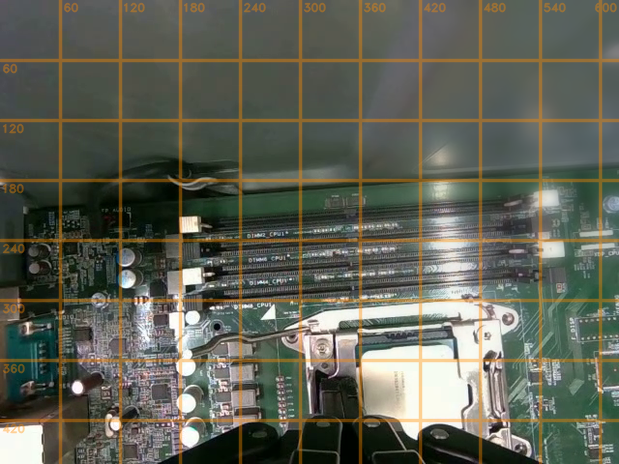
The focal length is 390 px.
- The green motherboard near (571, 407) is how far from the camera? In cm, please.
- Roughly 16.4 centimetres
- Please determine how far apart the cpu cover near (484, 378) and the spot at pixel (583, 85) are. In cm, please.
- Roughly 12.0 centimetres
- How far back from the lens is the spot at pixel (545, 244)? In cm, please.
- Roughly 15.1 centimetres
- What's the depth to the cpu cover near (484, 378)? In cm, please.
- Roughly 15.9 centimetres
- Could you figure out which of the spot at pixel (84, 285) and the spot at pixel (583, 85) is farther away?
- The spot at pixel (84, 285)
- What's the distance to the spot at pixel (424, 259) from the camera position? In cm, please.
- Roughly 16.5 centimetres
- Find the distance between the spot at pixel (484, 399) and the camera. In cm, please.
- Roughly 15.8 centimetres
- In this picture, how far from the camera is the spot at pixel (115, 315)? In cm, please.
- Roughly 16.5 centimetres
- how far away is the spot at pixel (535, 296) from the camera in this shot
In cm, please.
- Roughly 16.7 centimetres
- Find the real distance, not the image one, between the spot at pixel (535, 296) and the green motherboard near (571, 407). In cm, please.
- Roughly 5.0 centimetres
